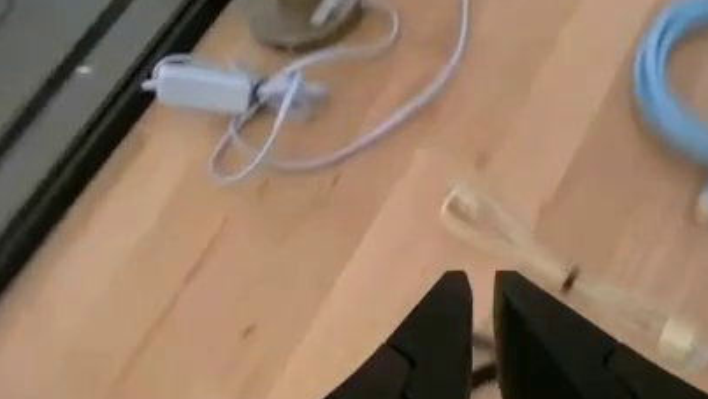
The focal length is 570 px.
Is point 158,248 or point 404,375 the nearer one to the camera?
point 404,375

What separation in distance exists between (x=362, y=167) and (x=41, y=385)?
0.254 m

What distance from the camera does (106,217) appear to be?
43.1cm

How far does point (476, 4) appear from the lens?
411 mm

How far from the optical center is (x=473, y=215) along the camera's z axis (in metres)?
0.357

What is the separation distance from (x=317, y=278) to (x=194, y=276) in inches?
3.39

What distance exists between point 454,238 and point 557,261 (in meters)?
0.065

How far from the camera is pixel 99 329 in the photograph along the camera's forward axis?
401 mm

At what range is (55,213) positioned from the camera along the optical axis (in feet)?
1.434

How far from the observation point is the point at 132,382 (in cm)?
38.1

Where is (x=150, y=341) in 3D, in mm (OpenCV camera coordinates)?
(-130, 92, 387)

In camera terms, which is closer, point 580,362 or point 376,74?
point 580,362

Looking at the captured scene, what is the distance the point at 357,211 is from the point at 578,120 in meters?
0.158

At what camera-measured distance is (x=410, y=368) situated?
0.223ft

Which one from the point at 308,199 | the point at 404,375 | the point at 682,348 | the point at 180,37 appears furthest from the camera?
the point at 180,37

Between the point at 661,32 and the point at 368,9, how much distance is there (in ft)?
0.692

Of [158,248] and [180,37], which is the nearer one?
[158,248]

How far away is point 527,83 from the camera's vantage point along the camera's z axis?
378 mm

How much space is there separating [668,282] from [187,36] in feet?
1.271

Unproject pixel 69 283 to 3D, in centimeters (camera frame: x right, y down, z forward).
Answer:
(-19.6, 5.8, 42.0)

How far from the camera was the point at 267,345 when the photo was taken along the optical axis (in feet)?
1.197

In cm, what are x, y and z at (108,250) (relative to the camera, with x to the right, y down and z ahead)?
(-17.0, 3.5, 42.1)

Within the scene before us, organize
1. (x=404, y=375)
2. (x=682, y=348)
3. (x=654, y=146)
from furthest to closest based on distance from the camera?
(x=654, y=146), (x=682, y=348), (x=404, y=375)
